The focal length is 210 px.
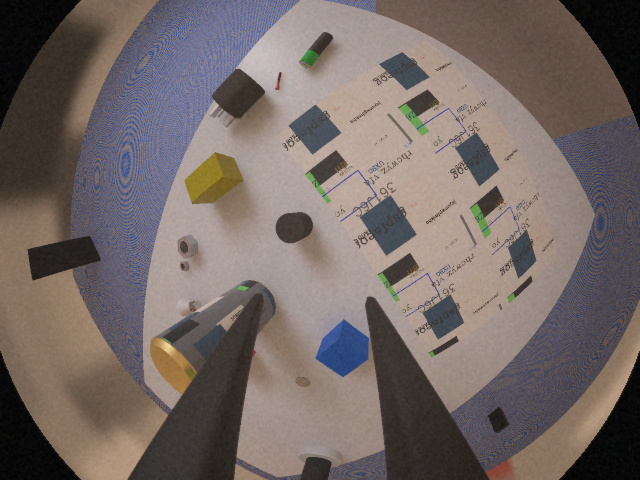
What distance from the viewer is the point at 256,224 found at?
0.21m

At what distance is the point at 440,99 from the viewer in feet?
0.50

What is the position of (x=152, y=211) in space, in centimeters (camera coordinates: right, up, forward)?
(-131.1, 22.3, 127.3)

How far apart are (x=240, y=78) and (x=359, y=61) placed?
0.402 ft

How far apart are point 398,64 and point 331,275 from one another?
232mm

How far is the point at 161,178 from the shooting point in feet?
3.96

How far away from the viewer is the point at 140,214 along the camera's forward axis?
1320mm

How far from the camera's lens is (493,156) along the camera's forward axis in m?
0.15

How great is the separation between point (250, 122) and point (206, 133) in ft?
0.21

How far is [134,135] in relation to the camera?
1.24 meters

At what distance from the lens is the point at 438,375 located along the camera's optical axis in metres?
0.20

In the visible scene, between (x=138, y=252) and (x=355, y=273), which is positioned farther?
(x=138, y=252)

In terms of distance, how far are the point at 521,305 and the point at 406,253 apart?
0.17 metres

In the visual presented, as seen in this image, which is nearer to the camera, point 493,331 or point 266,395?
point 493,331

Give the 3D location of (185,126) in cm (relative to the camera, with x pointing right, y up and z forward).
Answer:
(-93.2, 78.6, 110.2)

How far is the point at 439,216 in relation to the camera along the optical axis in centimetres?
17.2

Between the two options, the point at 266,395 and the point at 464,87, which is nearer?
the point at 464,87
